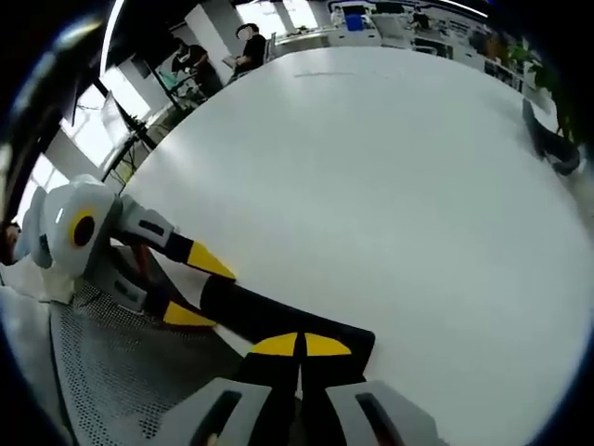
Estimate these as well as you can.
Operator: How far off is the surface at (321, 126) from whoever took this picture? Roughly is fine. Say it as you would aloud.
Robot: twenty-five centimetres
Operator: depth check: the surface at (364, 248) vs the surface at (172, 114), which is farther
Robot: the surface at (172, 114)
Operator: Camera-to-surface at (300, 94) range? Roughly is fine. Say it as you would aloud.
Robot: thirty-four centimetres
Operator: What's the range from the camera to the surface at (207, 203)? Roughly is fine. Say it as you would aloud.
Robot: twenty-five centimetres
